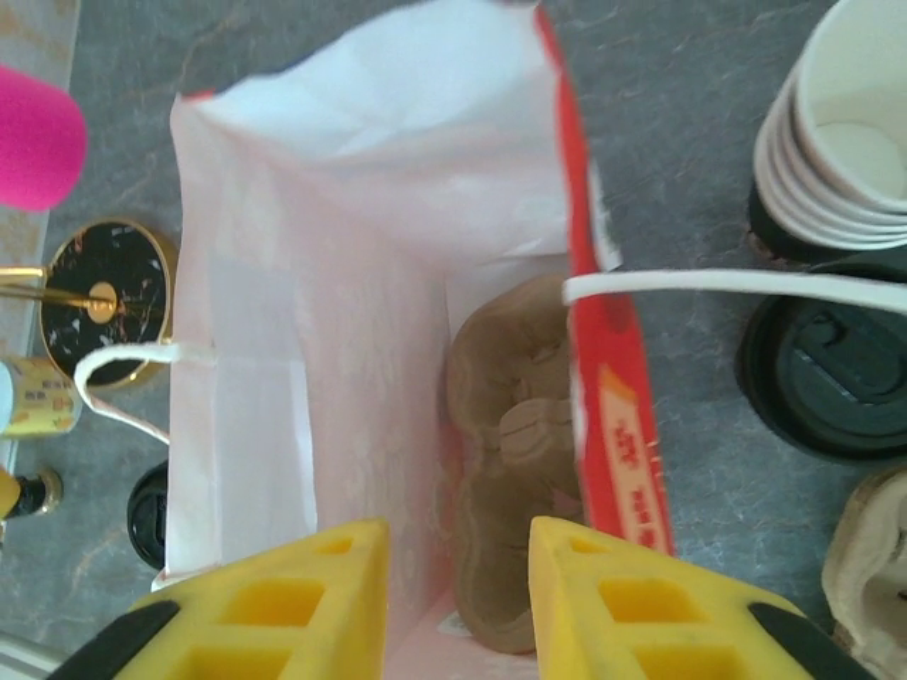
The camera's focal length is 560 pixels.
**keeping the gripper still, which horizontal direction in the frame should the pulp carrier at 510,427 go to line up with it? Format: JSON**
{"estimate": "left"}

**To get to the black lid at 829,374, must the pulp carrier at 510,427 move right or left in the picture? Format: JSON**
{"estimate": "right"}

